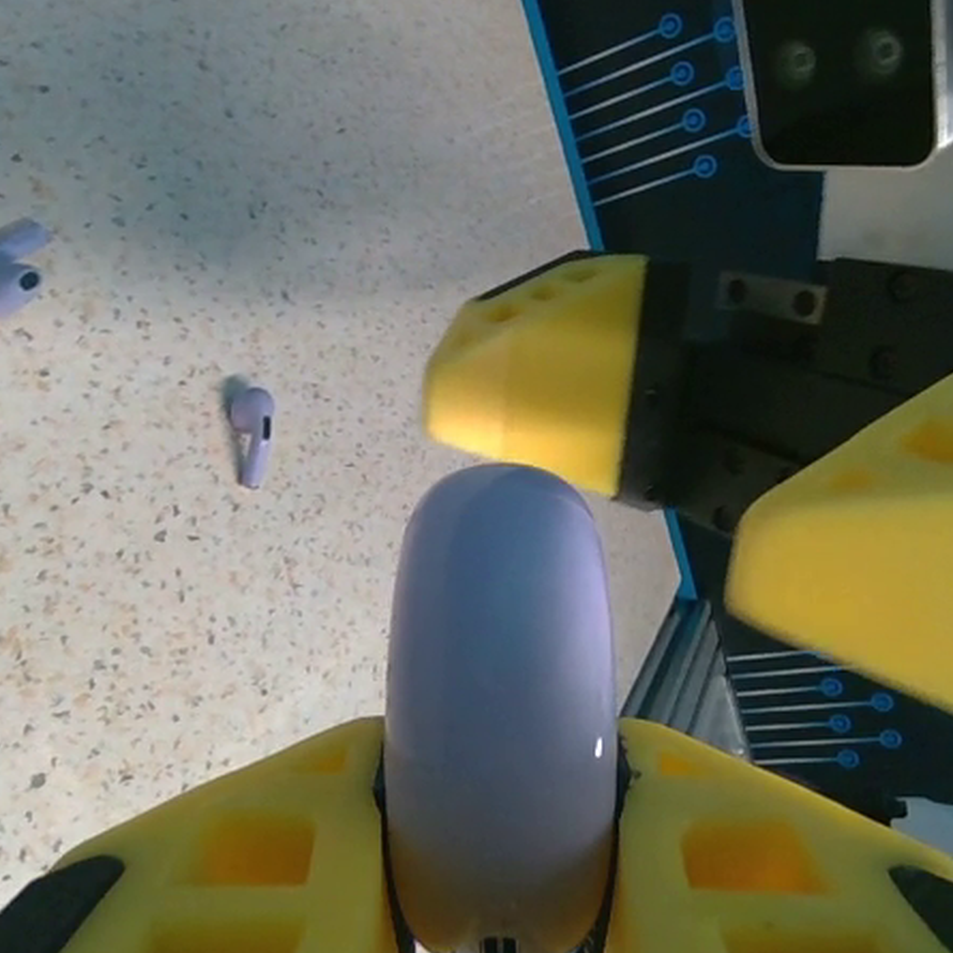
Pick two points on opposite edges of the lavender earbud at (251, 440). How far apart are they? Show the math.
Real size ≈ 3.2 cm
Edges: (251, 388), (251, 487)
Size in pixels = 487 - 388 = 99 px
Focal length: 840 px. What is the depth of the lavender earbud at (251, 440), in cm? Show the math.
Depth = focal length × real size / size in pixels = 840 × 3.2 / 99 = 27.2 cm
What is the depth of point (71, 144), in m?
0.238
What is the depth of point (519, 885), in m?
0.066
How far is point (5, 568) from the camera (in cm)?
19.8
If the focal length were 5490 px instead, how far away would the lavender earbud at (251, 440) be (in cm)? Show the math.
Depth = focal length × real size / size in pixels = 5490 × 3.2 / 99 = 177.5 cm
